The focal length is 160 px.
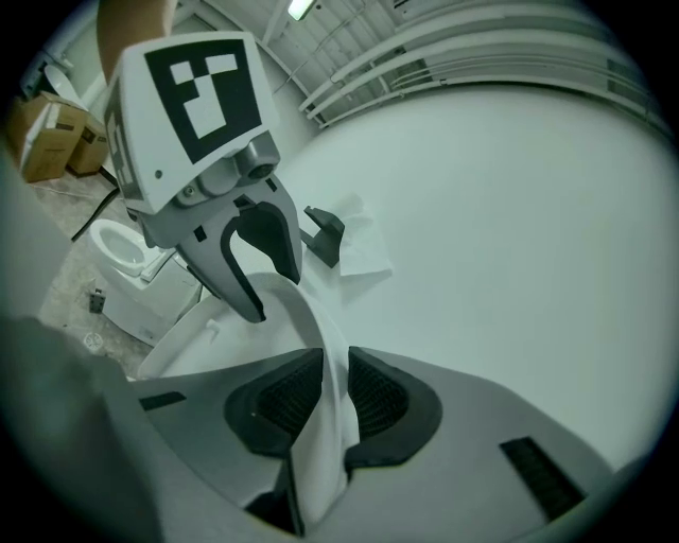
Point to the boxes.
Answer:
(47,143)

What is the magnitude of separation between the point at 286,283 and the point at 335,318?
0.616 ft

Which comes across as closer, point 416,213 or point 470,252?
point 470,252

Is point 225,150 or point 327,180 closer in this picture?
point 225,150

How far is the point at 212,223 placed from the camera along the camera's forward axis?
81 mm

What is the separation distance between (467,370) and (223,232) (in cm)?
29.7

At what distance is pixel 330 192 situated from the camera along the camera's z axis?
630 millimetres

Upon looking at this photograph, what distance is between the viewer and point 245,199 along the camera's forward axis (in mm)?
103

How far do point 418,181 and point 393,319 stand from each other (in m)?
0.362

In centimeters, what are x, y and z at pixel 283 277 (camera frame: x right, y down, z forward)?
(-5.5, 0.8, 16.1)

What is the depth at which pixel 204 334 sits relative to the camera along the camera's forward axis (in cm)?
21.7

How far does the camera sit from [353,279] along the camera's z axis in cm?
34.5

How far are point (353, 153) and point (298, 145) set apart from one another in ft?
6.058

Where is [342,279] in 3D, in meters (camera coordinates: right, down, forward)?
(0.012, 0.022, 0.365)

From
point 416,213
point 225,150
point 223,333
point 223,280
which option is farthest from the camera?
point 416,213

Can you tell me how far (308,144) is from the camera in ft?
6.114

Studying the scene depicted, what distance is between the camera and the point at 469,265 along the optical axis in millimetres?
217

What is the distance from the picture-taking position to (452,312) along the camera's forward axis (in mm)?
204
